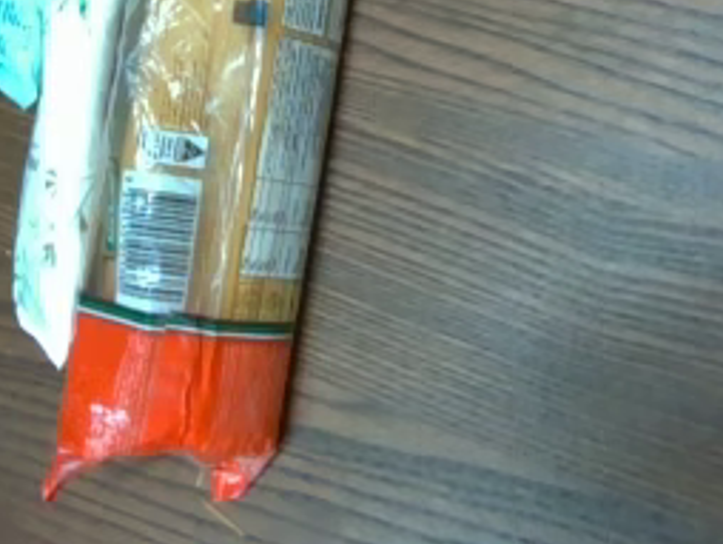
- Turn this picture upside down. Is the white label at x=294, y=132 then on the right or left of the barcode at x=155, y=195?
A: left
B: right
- A
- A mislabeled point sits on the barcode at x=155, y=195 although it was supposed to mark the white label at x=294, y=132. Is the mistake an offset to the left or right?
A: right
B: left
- B
